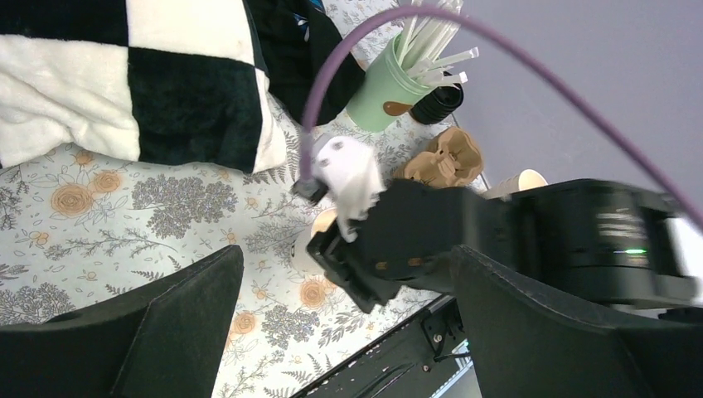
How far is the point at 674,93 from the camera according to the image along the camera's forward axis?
0.579 meters

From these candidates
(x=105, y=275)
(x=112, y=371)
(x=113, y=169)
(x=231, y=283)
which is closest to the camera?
(x=112, y=371)

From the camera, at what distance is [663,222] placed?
199mm

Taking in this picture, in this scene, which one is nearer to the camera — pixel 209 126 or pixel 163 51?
pixel 163 51

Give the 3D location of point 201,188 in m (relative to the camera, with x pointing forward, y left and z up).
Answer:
(0.497, 0.213, 0.020)

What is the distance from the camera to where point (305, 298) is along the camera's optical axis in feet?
1.725

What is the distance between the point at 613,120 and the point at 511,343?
0.740 m

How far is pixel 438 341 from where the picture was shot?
60.8cm

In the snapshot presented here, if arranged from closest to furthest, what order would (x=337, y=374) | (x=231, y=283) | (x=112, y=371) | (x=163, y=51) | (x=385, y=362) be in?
(x=112, y=371)
(x=231, y=283)
(x=163, y=51)
(x=337, y=374)
(x=385, y=362)

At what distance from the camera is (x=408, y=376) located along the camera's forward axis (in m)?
0.568

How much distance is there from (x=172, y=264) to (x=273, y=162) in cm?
19.5

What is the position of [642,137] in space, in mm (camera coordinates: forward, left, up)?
(630, -516, 117)

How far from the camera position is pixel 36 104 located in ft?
1.113

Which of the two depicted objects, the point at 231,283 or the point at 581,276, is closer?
the point at 231,283

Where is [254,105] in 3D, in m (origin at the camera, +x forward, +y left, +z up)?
(0.459, 0.128, 0.125)

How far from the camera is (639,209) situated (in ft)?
0.636

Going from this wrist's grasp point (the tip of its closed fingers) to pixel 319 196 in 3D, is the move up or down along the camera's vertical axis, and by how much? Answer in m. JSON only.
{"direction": "up", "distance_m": 0.023}

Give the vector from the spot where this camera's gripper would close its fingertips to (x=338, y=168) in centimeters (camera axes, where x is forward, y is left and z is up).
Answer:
(11.3, 0.9, 4.4)

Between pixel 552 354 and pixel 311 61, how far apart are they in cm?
57.1

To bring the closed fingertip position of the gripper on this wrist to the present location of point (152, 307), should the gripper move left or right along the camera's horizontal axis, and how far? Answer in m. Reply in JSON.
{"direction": "left", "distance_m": 0.044}

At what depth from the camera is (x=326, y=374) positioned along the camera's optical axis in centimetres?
51.6

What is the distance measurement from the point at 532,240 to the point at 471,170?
1.609ft

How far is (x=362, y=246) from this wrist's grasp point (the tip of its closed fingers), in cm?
6.1

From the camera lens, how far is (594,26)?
632mm

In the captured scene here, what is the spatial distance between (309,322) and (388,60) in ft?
1.373

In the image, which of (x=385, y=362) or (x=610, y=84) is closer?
(x=385, y=362)

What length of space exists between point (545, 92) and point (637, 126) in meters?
0.175
